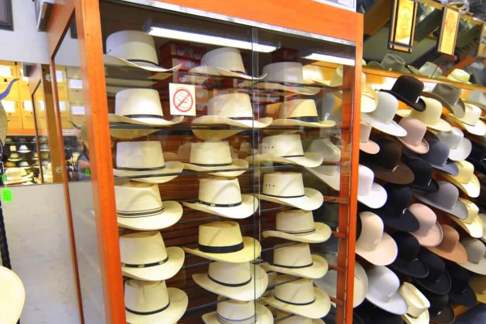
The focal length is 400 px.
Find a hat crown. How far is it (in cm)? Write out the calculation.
Pixel: (132, 46)
Endpoints: (105, 40), (157, 55)
Span in the image = sqrt((157 - 105)^2 + (55 - 40)^2) = 54 px
True span: about 20.2 cm
Distance from the camera = focal length * true span / span in the image = 400 * 20.2 / 54 = 149.6 cm
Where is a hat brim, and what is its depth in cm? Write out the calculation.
Pixel: (233, 256)
Endpoints: (185, 251), (261, 250)
Span in the image = sqrt((261 - 185)^2 + (251 - 250)^2) = 76 px
True span: about 34.5 cm
Distance from the camera = focal length * true span / span in the image = 400 * 34.5 / 76 = 181.6 cm
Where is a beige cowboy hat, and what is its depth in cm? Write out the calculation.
Pixel: (224, 243)
Endpoints: (184, 247), (261, 249)
Span in the image = sqrt((261 - 184)^2 + (249 - 247)^2) = 77 px
True span: about 35.1 cm
Distance from the camera = focal length * true span / span in the image = 400 * 35.1 / 77 = 182.3 cm
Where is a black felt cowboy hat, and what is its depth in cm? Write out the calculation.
Pixel: (389, 163)
Endpoints: (376, 141), (410, 182)
Span in the image = sqrt((410 - 376)^2 + (182 - 141)^2) = 53 px
True span: about 32.4 cm
Distance from the camera = focal length * true span / span in the image = 400 * 32.4 / 53 = 244.5 cm
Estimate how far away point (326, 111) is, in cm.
211.1
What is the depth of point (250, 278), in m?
1.912
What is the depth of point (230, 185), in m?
1.778
